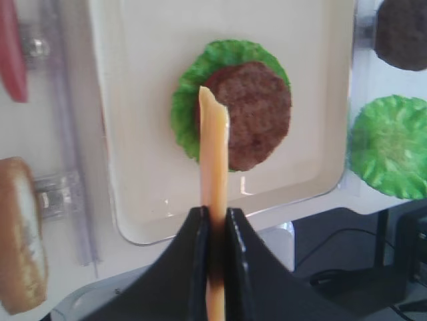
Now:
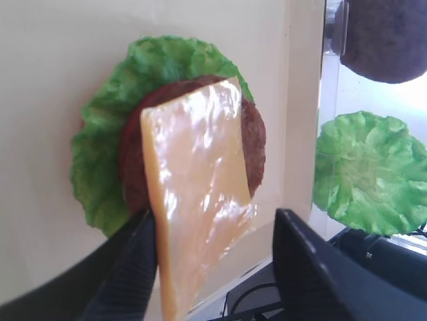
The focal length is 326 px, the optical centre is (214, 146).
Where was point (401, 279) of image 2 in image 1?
out of view
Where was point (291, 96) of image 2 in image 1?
[329, 81]
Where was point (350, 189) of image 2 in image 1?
[384, 160]
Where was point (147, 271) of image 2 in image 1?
on the gripper
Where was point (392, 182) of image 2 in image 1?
[417, 153]
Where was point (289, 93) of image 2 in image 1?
[328, 78]
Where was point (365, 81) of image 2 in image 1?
[416, 73]
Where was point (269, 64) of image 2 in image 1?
[309, 56]
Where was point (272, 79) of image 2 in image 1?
[312, 68]
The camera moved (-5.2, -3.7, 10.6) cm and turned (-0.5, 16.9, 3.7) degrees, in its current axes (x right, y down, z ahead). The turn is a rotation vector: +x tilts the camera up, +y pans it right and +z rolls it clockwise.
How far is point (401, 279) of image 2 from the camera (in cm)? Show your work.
In image 1: out of view, so can't triangulate
Depth by eye ≈ 42.8 cm
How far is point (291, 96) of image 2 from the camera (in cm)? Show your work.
In image 1: (329, 81)
Lens distortion: small
Without the rotation = (329, 81) rotated by (0.5, -16.9, -3.7) degrees = (224, 78)
Shift in x = 224 - 291 = -67 px
Pixels from centre = 224 - 214 = 10 px
Depth = (focal length * move right - pixels from centre * move ahead) / shift = (326 * (-5.2) - 10 * 10.6) / (-67) = (-1695.2 - 106) / (-67) = -1801.2 / (-67) = 26.9 cm
